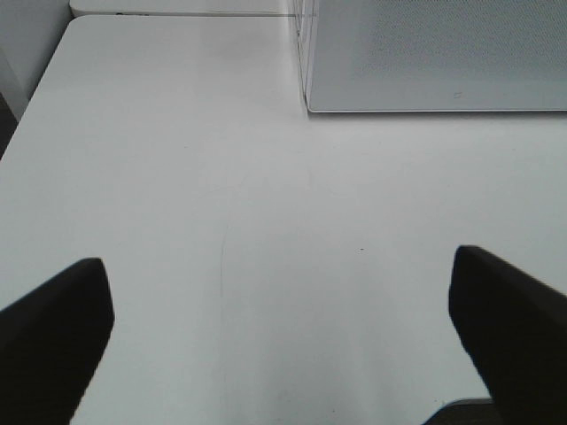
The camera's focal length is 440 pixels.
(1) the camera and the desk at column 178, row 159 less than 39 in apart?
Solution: yes
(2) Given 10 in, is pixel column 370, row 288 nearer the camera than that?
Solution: no
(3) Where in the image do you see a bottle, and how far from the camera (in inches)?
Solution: not in frame
